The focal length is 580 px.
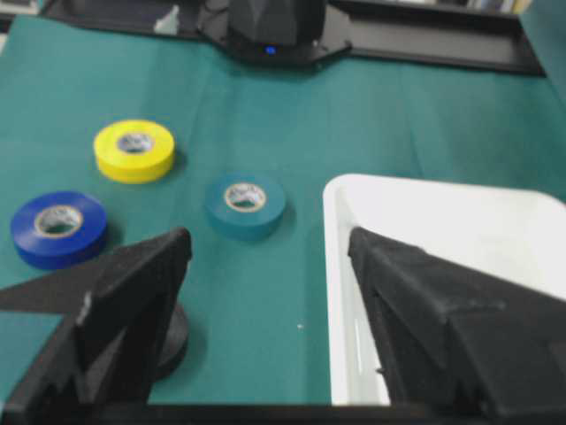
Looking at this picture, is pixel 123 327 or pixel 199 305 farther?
pixel 199 305

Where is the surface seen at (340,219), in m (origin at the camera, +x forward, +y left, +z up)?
(0.503, -0.054, 0.001)

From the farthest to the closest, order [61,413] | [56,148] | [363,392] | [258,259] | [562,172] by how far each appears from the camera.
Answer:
[562,172], [56,148], [258,259], [363,392], [61,413]

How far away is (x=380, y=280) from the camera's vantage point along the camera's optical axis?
128 mm

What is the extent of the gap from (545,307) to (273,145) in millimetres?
517

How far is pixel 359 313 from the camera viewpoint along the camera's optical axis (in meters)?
0.45

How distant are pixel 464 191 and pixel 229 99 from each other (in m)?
0.29

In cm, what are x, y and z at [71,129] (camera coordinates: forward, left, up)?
(58.5, 21.1, 9.2)

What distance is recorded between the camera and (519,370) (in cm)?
7.9

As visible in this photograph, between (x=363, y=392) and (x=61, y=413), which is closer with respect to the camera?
(x=61, y=413)

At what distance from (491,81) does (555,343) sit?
2.409 ft

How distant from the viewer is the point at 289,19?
27.82 inches

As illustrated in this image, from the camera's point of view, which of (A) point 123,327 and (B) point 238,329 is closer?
(A) point 123,327

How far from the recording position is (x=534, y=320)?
0.289ft

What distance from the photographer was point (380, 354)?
5.14 inches

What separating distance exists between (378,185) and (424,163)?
0.12 metres

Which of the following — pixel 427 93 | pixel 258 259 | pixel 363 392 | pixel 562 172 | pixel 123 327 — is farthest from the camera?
pixel 427 93

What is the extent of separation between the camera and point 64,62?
0.68 meters

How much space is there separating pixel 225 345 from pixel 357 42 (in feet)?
1.72

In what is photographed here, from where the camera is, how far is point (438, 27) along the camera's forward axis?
85.1 cm

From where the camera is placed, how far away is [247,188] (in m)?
0.52

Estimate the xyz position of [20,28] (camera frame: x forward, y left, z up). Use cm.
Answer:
(72.6, 32.7, 24.2)

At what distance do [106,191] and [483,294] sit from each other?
46.7 centimetres
